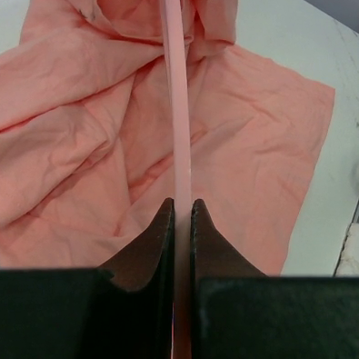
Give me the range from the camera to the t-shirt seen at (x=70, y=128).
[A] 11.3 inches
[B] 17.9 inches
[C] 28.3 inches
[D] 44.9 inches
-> A
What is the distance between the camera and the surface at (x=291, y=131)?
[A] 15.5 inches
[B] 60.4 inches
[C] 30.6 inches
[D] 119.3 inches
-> A
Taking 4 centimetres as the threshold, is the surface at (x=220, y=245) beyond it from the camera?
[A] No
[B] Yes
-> B
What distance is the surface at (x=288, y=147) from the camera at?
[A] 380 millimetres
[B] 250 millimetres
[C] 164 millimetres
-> A
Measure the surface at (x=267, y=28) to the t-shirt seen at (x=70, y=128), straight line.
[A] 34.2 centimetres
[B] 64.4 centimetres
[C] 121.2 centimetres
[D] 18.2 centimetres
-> A
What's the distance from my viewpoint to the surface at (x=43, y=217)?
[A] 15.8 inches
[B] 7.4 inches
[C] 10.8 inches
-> C
